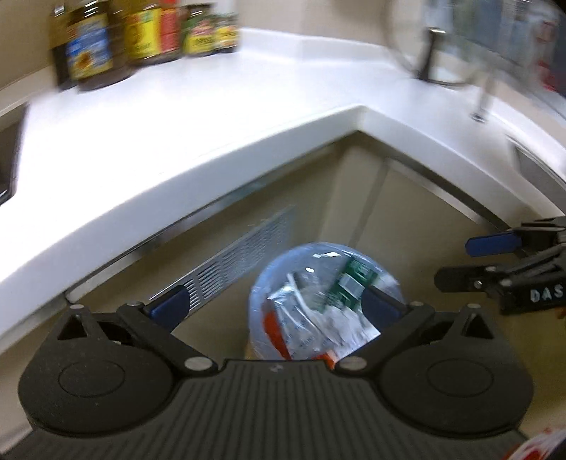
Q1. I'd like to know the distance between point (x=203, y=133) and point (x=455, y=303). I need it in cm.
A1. ~42.0cm

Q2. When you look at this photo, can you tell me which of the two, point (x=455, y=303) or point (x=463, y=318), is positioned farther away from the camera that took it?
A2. point (x=455, y=303)

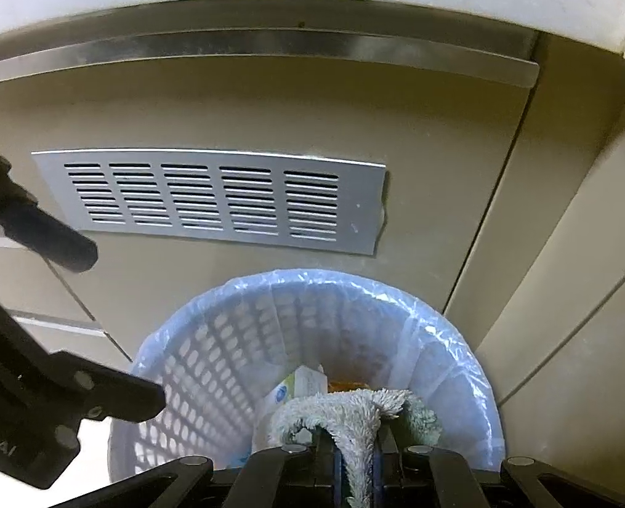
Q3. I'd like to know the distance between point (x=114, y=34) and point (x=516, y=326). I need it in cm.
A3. ~29.5cm

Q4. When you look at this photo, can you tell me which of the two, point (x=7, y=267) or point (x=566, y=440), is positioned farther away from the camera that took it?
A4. point (x=7, y=267)

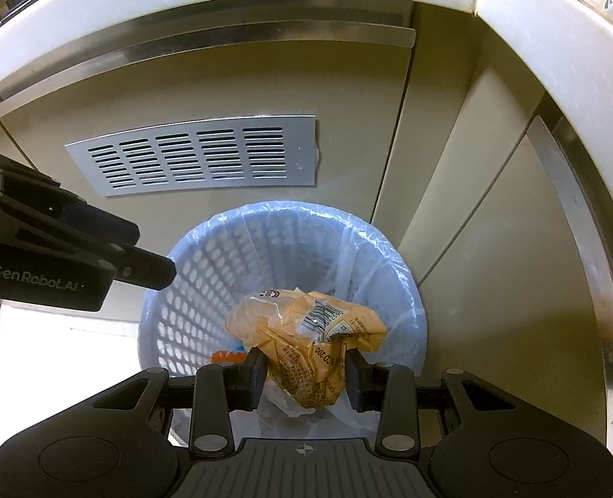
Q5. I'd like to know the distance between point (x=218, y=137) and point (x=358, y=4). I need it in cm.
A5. ~14.2cm

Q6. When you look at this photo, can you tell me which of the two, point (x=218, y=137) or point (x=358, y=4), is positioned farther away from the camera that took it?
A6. point (x=218, y=137)

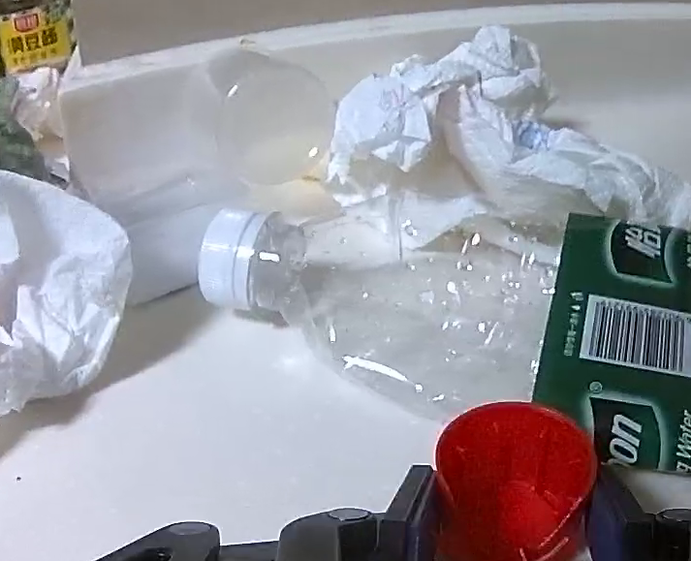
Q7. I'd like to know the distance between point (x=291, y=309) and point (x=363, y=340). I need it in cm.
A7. ~2.8cm

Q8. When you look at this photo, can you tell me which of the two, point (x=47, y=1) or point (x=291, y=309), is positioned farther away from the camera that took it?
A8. point (x=47, y=1)

